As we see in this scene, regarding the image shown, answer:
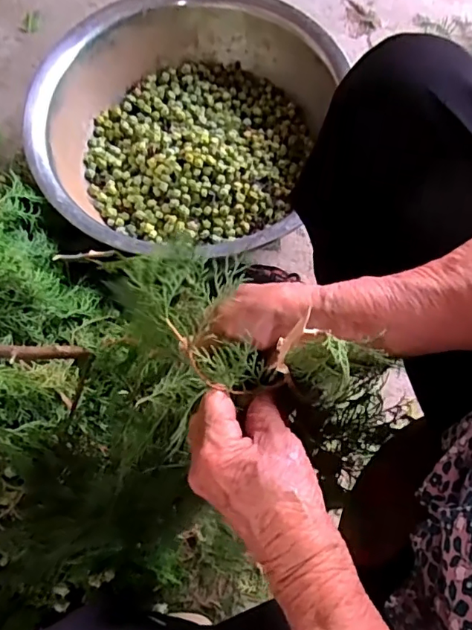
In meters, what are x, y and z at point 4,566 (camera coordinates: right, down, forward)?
(-0.245, 0.267, 0.548)

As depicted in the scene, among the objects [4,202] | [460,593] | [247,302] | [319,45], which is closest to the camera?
[460,593]

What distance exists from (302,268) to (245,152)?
19.4 cm

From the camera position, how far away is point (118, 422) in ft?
1.988

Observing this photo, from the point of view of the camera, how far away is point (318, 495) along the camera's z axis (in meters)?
0.292

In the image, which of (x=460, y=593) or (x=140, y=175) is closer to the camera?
(x=460, y=593)

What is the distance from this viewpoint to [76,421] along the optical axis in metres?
0.590

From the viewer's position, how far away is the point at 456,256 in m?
0.311

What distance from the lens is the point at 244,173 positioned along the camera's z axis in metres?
0.780

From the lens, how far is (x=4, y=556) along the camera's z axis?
540 millimetres

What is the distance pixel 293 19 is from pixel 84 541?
0.754 m

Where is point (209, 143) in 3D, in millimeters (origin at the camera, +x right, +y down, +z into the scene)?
(-39, -256, 787)

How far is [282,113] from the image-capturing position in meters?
0.833

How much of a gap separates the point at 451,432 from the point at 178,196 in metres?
0.527

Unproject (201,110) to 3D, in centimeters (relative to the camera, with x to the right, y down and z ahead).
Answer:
(-5.4, -32.0, 82.9)

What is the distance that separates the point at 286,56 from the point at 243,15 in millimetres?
85

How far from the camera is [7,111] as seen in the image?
905mm

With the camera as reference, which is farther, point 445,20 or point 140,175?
point 445,20

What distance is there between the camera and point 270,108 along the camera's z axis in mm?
839

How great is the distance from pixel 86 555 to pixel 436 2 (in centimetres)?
106.6

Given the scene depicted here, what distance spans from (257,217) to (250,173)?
0.225 feet

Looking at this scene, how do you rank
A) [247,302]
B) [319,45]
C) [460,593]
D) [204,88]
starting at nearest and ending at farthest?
1. [460,593]
2. [247,302]
3. [319,45]
4. [204,88]

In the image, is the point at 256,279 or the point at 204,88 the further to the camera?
the point at 204,88
